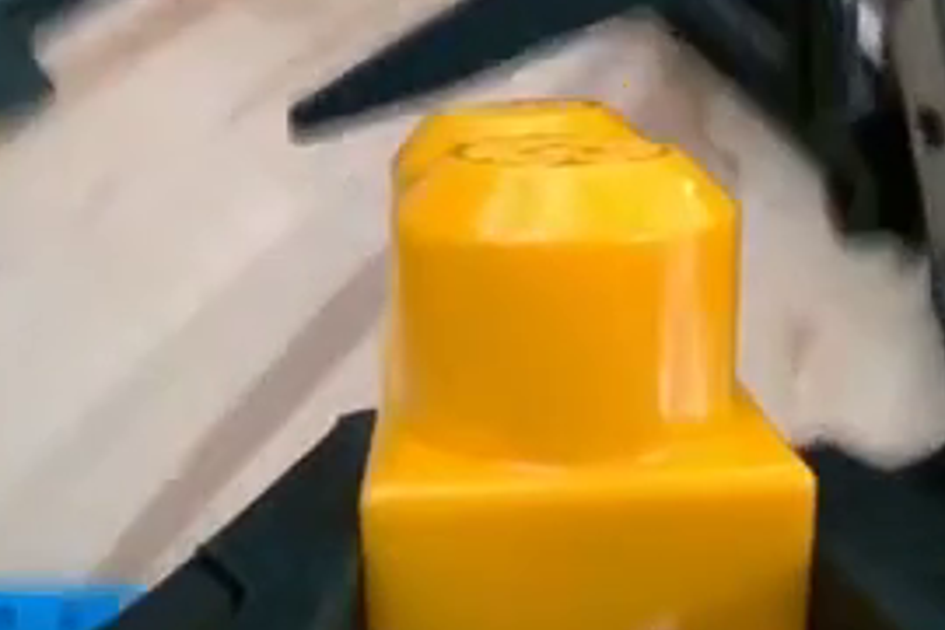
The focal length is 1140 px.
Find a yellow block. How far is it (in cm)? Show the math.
Position in the image: (589, 491)
Opposite edges: (365, 507), (810, 507)
Span in the image = 810 − 365 = 445 px
Actual span ≈ 3.0 cm
Depth = focal length × actual span / span in the image = 1140 × 3.0 / 445 = 7.7 cm
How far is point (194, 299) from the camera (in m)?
0.347
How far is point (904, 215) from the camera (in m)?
0.172
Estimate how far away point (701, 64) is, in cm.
51.6
